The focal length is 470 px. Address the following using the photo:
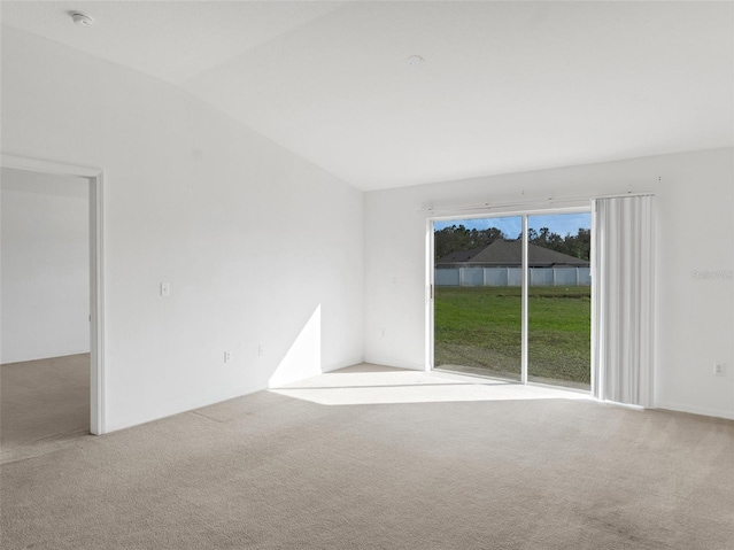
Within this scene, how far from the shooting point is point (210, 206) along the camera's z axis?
4.60 m

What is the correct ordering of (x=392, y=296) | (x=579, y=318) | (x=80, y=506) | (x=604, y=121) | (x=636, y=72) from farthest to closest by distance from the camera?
(x=392, y=296), (x=579, y=318), (x=604, y=121), (x=636, y=72), (x=80, y=506)

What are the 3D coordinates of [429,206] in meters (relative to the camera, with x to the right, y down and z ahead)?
(0.78, -0.87, 5.95)

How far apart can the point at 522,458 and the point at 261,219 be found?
345cm

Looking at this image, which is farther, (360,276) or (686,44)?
(360,276)

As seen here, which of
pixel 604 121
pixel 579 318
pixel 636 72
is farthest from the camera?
pixel 579 318

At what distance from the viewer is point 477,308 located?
604cm

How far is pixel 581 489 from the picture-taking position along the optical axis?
2.84 metres

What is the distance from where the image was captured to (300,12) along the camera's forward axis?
9.84 ft

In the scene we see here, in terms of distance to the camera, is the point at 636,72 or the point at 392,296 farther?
the point at 392,296

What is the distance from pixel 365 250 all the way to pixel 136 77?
11.6 ft

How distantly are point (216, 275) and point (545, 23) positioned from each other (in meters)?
3.50

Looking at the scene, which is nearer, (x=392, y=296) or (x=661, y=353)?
(x=661, y=353)

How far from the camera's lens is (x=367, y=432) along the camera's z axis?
3.86 m

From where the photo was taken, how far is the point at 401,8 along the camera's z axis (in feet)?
9.36

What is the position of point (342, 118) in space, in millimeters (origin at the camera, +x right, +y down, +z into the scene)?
(-232, -1503, 4528)

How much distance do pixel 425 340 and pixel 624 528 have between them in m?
3.70

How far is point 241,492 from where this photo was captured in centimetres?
283

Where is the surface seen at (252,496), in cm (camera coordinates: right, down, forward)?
(-68, 131, 277)

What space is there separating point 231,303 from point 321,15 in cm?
288

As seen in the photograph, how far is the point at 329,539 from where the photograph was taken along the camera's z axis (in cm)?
234

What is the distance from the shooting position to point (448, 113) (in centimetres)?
417

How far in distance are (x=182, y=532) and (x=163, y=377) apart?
6.75 feet
